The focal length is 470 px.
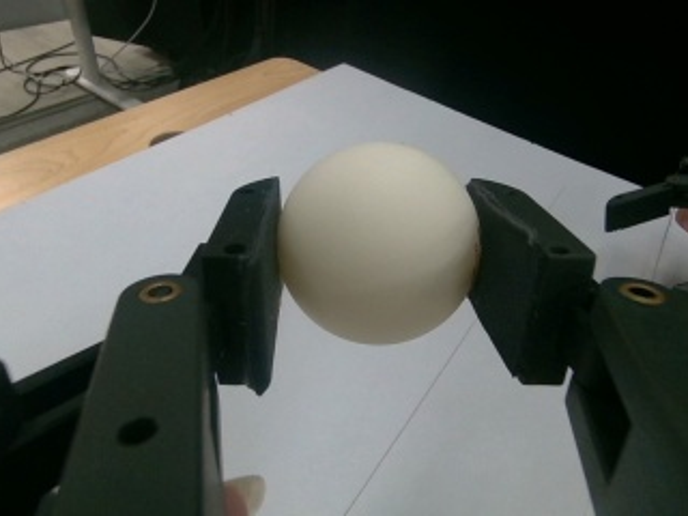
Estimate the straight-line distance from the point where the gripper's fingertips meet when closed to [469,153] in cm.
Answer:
40.3

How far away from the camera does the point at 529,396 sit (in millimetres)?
268

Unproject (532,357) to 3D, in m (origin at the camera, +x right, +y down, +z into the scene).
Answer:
(0.035, 0.019, 0.087)

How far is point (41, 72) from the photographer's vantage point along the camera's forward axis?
2.02m

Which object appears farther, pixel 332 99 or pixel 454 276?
pixel 332 99

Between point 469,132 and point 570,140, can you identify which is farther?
point 570,140

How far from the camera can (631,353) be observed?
0.06m

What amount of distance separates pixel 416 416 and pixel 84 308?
0.651 ft

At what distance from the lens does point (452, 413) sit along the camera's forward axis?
0.25 meters

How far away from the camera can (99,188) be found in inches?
14.01

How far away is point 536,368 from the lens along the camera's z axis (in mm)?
88

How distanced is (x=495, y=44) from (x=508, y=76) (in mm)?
82

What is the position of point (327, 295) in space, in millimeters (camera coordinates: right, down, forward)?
(-3, 8, 99)

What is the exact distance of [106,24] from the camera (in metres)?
1.92

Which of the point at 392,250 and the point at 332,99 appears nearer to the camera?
the point at 392,250

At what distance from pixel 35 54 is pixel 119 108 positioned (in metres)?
0.66

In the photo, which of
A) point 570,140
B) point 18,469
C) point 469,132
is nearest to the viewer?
point 18,469

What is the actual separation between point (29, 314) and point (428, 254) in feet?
0.84

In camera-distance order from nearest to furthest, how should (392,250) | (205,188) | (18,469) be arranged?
(18,469), (392,250), (205,188)

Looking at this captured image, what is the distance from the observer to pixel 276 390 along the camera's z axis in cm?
24.9

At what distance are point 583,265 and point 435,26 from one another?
1304 millimetres

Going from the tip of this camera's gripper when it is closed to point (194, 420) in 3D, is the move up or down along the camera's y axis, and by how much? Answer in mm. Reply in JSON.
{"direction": "down", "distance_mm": 23}

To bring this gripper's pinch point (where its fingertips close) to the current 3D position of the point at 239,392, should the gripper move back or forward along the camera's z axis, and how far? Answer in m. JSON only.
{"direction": "forward", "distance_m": 0.137}

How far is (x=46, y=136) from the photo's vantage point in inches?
66.09

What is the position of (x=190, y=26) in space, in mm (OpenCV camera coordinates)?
(-608, -916, 1837)

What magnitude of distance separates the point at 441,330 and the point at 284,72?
1.493 feet

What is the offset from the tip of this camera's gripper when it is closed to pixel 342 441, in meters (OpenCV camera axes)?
(-0.005, 0.097, 0.126)
